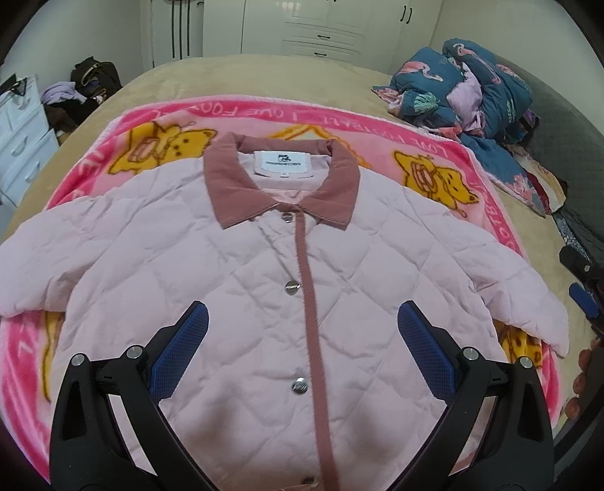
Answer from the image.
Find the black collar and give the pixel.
I don't see a black collar.
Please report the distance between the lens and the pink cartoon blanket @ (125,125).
about 39.9 cm
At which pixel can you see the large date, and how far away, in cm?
No large date in view, so I can't say.
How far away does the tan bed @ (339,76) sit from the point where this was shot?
about 92.6 cm
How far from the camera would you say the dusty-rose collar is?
about 32.3 cm
